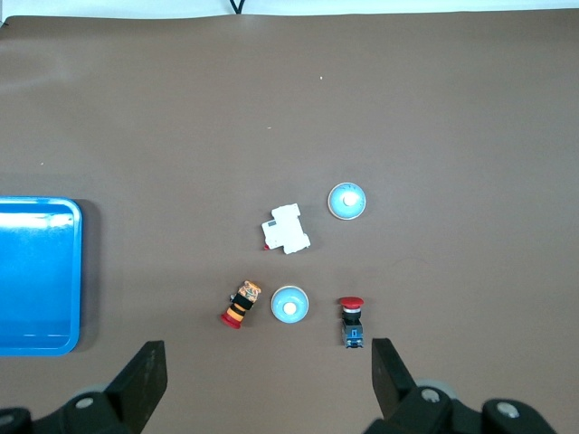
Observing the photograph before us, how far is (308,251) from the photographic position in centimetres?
60.9

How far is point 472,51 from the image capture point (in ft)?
2.027

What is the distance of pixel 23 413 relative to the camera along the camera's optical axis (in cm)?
9.9

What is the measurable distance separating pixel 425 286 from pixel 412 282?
0.023 m

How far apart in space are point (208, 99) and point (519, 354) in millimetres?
705

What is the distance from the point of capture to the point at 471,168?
0.613 m

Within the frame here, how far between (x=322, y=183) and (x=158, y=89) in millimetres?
333

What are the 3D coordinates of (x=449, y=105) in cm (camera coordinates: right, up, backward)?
(27.9, 20.0, -61.5)

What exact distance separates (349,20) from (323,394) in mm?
660

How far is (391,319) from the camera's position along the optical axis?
607 mm

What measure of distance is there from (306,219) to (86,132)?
1.364 ft

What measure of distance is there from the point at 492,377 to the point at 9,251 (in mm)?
868

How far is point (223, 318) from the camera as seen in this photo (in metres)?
0.574

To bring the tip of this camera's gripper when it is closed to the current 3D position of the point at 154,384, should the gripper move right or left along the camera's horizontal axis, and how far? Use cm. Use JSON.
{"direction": "left", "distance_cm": 4.3}

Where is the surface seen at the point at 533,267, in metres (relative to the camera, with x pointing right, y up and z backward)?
(0.424, -0.086, -0.609)

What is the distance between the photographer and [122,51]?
61.5 centimetres

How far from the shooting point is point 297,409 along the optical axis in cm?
60.2

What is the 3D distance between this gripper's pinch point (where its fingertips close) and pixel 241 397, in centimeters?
51.0

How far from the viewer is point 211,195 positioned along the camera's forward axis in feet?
2.000

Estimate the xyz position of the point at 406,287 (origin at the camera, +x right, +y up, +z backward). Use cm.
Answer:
(20.0, -12.0, -60.8)

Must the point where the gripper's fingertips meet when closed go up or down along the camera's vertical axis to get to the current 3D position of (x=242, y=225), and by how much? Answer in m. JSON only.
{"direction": "up", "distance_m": 0.047}

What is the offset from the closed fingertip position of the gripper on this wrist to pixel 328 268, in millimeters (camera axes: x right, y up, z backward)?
(75, -26, -444)
